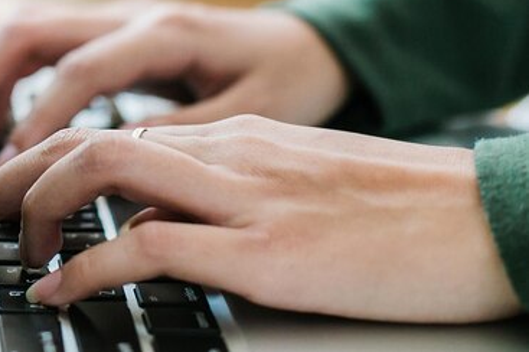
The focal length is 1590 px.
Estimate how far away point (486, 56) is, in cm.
60.5
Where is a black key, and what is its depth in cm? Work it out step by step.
Pixel: (179, 320)
Opposite edges: (144, 319), (215, 322)
Span in the image = √((215 - 144)² + (322 - 319)²) = 71 px
Physical span ≈ 1.9 cm
Distance from the camera = focal length · physical span / span in the image = 1590 · 1.9 / 71 = 42.5 cm
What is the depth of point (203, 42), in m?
0.578
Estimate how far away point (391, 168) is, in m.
0.454
